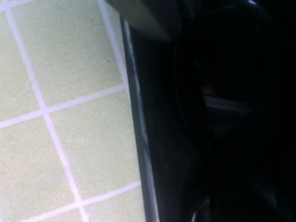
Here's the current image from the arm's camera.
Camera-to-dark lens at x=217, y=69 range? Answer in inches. 4.6 inches.
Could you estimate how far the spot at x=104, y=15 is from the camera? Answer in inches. 4.9 inches.
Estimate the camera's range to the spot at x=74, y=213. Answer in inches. 5.4 inches.
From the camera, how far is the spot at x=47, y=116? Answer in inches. 5.1 inches.
